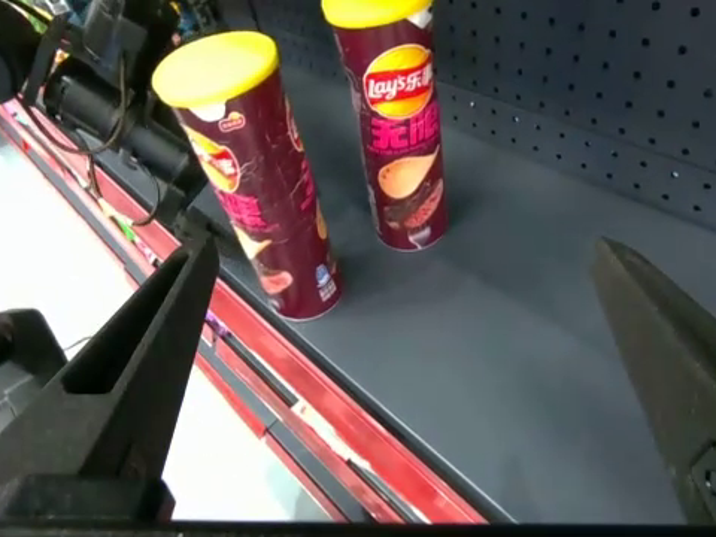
Question: Depth estimate for pixel (215, 439), please. (in centimetres)
Answer: Roughly 129.3 cm

Question: Checking: how far is pixel (419, 129) from my camera right now, in centimetres?
Answer: Roughly 33.3 cm

Question: Is pixel (712, 381) or pixel (452, 422) the nearer one?
Answer: Pixel (712, 381)

